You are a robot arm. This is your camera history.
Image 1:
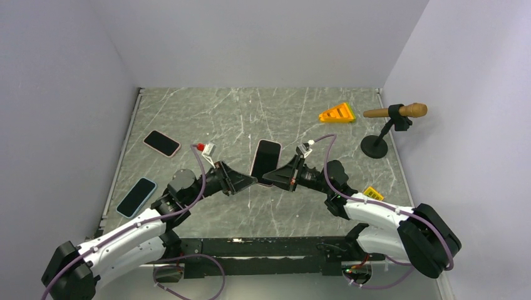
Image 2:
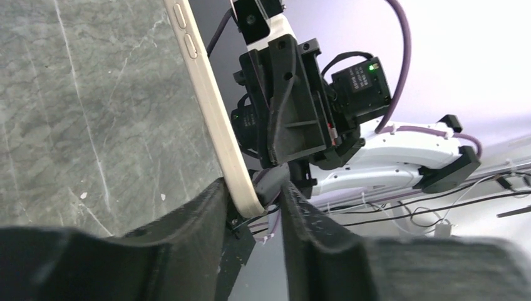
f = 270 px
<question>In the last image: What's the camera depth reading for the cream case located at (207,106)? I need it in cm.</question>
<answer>Roughly 13.1 centimetres from the viewpoint.</answer>
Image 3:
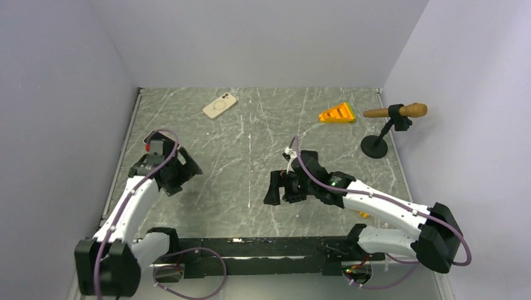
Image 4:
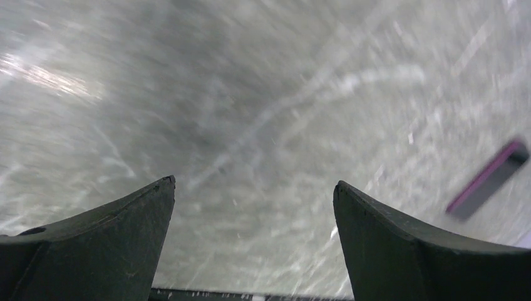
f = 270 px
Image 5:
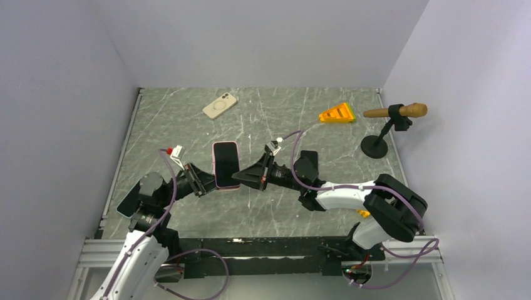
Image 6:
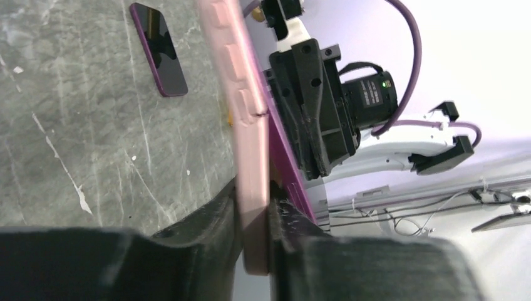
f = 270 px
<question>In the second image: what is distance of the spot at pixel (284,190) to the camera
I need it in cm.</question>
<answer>Looks like 12.6 centimetres.</answer>
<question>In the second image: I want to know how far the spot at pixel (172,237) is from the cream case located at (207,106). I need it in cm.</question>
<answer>approx 7.5 centimetres</answer>
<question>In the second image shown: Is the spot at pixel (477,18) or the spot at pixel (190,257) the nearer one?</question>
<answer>That would be the spot at pixel (190,257).</answer>
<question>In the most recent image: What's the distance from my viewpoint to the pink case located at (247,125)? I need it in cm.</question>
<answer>That's 9.2 centimetres.</answer>
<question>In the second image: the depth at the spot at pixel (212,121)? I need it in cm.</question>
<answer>The camera is 13.1 centimetres from the spot at pixel (212,121).</answer>
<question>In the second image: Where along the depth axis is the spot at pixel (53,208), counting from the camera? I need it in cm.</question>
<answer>25.1 centimetres, roughly.</answer>
